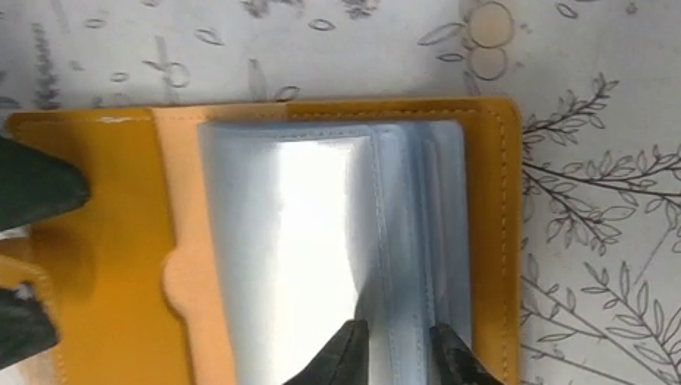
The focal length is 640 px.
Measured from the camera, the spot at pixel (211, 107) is 18cm away.
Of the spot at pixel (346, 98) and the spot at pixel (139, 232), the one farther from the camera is the spot at pixel (139, 232).
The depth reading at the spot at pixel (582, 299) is 14cm.
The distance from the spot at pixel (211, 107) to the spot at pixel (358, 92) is 4cm.
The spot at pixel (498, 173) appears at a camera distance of 14cm.
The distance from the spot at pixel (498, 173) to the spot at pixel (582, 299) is 4cm.
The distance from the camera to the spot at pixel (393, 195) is 14cm.
